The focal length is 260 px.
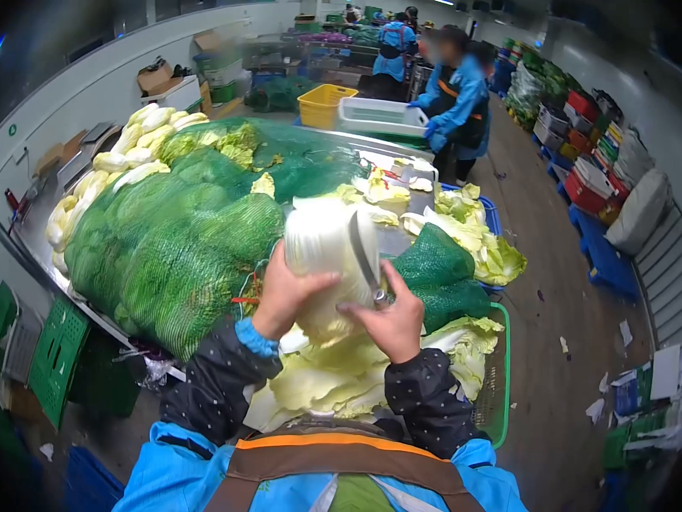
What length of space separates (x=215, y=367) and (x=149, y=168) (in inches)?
25.82

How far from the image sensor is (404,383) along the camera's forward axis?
11.40 inches

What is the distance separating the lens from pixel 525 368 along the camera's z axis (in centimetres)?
131.7

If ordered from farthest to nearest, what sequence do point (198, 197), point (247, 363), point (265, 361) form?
1. point (198, 197)
2. point (265, 361)
3. point (247, 363)

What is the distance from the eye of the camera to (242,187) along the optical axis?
0.828 metres

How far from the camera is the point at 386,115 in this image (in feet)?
5.418

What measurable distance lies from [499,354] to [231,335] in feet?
3.326

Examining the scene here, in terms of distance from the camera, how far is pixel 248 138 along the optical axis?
37.44 inches

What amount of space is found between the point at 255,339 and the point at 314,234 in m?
0.142

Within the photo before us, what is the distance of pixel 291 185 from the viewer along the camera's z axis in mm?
876

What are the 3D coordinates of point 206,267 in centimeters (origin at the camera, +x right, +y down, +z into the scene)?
(-24.5, 2.3, 43.3)

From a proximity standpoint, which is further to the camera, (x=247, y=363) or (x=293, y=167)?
(x=293, y=167)

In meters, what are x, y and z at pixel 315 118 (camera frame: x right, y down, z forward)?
(-0.293, -1.517, 2.617)

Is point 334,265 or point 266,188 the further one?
point 266,188

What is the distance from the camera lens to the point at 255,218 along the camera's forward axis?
0.550 m

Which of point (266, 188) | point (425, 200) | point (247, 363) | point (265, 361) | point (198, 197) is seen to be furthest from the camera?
point (425, 200)

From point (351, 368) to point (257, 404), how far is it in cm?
20.8

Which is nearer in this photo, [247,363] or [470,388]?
[247,363]

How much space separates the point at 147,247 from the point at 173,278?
9.0cm

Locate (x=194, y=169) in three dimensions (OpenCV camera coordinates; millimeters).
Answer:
(-533, -308, 805)

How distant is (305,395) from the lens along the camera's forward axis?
0.434 metres

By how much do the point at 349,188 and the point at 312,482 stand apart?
0.838 metres

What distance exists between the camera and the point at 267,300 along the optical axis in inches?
12.00
